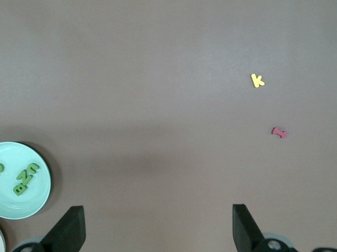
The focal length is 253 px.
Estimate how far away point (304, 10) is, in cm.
57.2
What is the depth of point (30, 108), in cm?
62.3
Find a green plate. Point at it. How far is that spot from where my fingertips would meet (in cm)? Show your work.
Where the fingertips would meet: at (159, 208), depth ~ 16.4 cm
Green plate: at (5, 201), depth ~ 63.6 cm
Forward = object depth - fingertip depth = 63.6 - 16.4 = 47.2 cm
Right of the fingertips ~ -42.4 cm
Down from the fingertips ~ 15.6 cm
Distance = sqrt(forward**2 + right**2 + down**2) = sqrt(47.2**2 + (-42.4)**2 + 15.6**2) = 65.3 cm
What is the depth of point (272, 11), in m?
0.576
